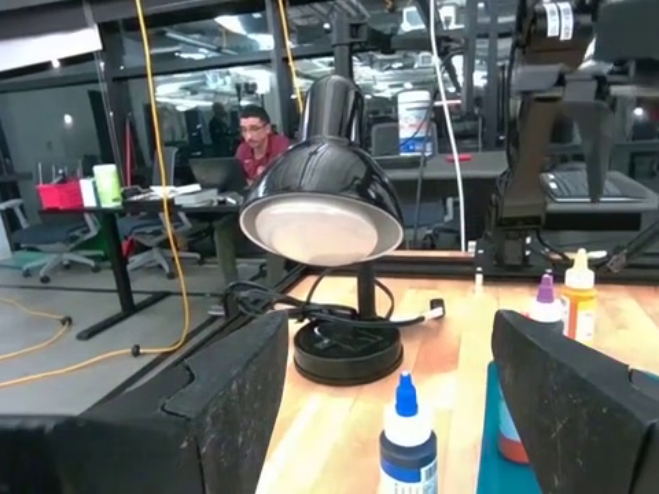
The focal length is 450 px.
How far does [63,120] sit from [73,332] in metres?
2.12

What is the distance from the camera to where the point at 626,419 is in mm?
59

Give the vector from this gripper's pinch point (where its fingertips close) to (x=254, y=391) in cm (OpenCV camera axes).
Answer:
(-3.0, 0.6, -2.9)

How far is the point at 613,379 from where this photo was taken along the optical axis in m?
0.07

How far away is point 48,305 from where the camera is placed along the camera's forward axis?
127.97 inches

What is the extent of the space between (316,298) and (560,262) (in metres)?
0.41

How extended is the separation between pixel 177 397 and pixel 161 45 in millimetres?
4274

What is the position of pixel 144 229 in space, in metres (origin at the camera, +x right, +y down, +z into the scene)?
(-1.536, -0.142, 3.795)

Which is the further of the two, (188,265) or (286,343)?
(188,265)

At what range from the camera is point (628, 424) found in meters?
0.06

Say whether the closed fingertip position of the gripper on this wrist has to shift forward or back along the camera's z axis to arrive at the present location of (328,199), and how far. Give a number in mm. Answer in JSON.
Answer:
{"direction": "forward", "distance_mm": 223}

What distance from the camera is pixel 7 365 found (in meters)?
2.42

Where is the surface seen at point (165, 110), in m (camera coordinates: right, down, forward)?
(-1.392, -1.164, 3.868)

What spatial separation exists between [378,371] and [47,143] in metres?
4.42

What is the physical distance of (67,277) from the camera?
153.68 inches

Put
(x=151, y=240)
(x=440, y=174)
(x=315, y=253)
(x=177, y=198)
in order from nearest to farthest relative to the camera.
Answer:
(x=315, y=253) < (x=440, y=174) < (x=177, y=198) < (x=151, y=240)

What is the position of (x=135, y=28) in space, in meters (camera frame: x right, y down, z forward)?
(-1.582, -1.790, 3.714)

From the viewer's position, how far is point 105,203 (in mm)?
2422

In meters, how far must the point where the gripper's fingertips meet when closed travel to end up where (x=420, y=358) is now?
0.43

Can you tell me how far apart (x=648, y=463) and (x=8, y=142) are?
16.273ft

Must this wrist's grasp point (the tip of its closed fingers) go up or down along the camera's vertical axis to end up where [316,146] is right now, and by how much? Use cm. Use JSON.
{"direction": "up", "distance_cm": 10.0}

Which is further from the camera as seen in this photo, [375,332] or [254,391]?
[375,332]

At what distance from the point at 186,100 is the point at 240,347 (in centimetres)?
412.5

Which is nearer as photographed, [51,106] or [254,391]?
[254,391]

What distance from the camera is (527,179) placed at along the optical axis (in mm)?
630

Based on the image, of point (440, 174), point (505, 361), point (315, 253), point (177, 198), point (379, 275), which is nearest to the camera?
point (505, 361)

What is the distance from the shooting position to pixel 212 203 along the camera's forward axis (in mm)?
2179
